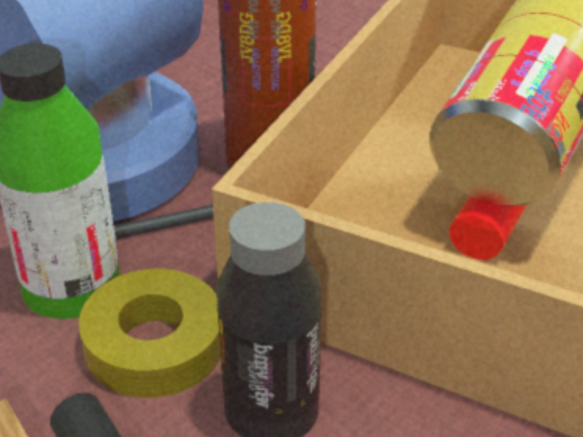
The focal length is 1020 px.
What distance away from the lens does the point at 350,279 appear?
1.552 feet

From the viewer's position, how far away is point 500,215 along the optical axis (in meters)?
0.54

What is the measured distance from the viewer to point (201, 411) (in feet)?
1.55

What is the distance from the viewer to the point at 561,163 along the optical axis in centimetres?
50.6

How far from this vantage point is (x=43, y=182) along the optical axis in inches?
18.24

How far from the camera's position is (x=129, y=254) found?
559 mm

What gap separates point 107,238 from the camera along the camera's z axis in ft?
1.67

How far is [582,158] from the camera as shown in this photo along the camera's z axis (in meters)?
0.62
